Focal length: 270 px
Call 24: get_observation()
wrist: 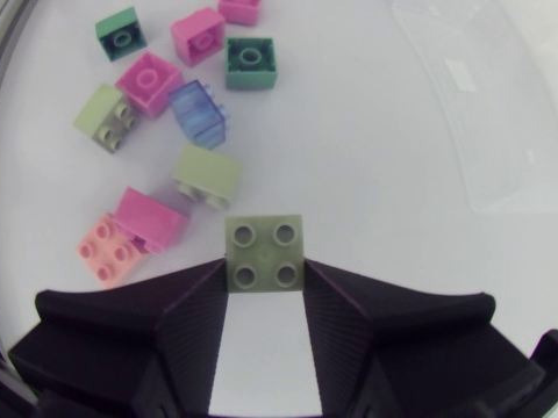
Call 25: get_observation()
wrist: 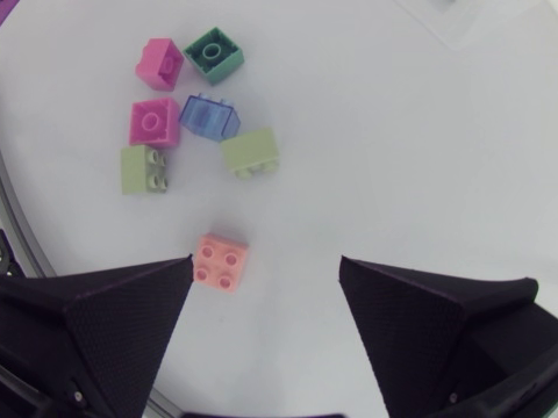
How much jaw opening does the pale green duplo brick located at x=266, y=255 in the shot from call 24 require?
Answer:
30 mm, roughly.
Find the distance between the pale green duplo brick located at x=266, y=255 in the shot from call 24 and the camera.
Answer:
Estimated at 100 mm.
